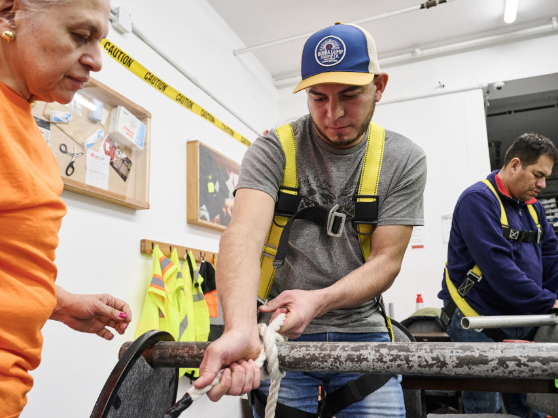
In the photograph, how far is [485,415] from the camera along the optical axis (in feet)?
6.94

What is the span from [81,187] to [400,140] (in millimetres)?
1830

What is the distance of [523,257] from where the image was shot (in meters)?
2.66

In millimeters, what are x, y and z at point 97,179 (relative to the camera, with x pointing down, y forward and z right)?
(-177, 2798, -1076)

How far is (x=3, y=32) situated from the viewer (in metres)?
0.91

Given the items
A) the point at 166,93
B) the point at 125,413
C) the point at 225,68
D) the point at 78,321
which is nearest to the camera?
the point at 125,413

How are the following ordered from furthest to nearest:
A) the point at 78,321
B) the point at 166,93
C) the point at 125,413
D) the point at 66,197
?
the point at 166,93, the point at 66,197, the point at 78,321, the point at 125,413

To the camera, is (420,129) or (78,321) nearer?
(78,321)

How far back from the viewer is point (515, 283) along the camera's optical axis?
242cm

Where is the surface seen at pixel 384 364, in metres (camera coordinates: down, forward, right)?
(0.29, 0.89, 0.20)

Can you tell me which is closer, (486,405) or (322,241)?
(322,241)

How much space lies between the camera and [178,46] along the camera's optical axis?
3960 millimetres

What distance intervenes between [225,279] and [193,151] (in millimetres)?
2853

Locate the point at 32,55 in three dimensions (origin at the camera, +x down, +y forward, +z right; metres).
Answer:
(-0.31, 0.94, -0.49)

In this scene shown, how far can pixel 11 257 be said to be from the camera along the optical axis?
0.85 m

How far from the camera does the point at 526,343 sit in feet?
2.95

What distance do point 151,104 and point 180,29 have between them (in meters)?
0.91

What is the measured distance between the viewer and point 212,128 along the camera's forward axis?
14.4 ft

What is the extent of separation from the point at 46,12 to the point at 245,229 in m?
0.66

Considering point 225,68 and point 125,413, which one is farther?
point 225,68

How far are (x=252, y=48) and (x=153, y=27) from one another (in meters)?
1.54

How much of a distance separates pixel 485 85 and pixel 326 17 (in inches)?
75.9

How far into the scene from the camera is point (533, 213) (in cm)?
289
